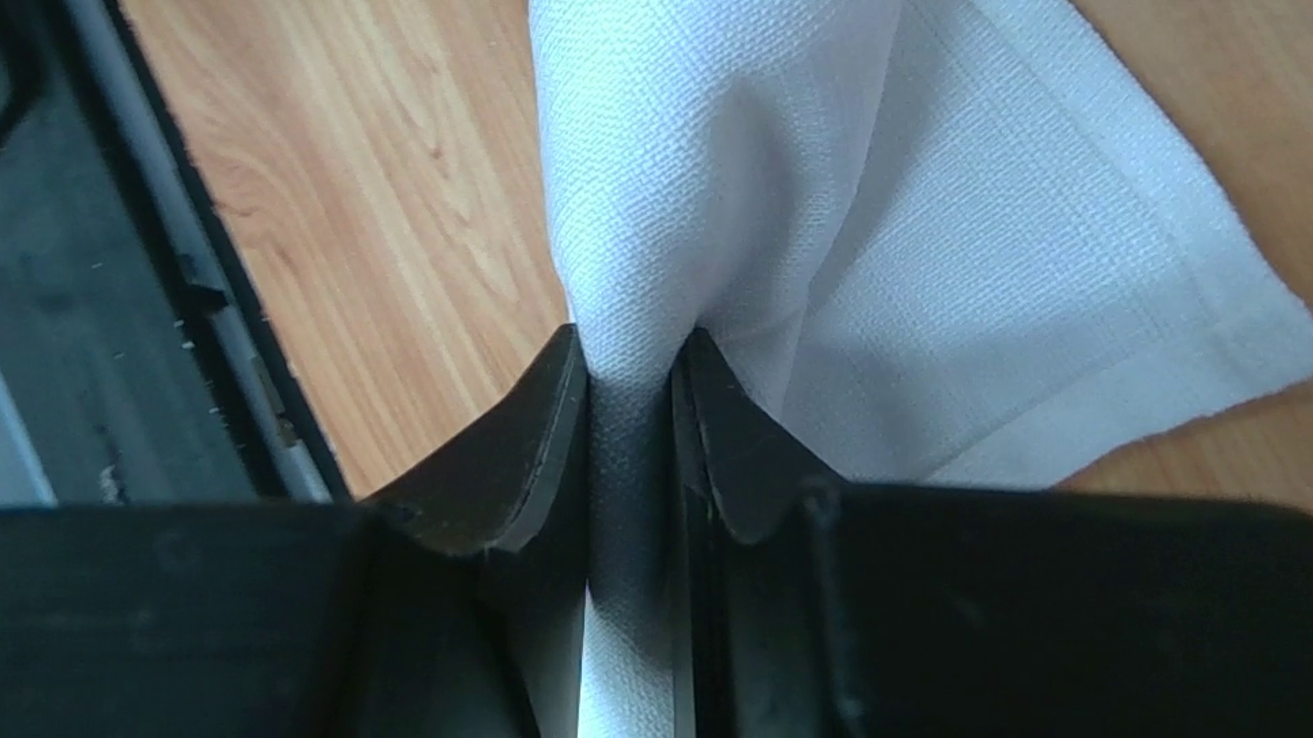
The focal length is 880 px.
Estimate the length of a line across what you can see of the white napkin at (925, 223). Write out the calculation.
Actual size ≈ 8.9 cm
Endpoints: (553, 250), (1227, 202)
Size in the image = sqrt((1227 - 553)^2 + (250 - 202)^2) = 676 px
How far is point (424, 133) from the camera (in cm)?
18.8
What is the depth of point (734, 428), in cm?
9.7
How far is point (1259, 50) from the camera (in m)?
0.108
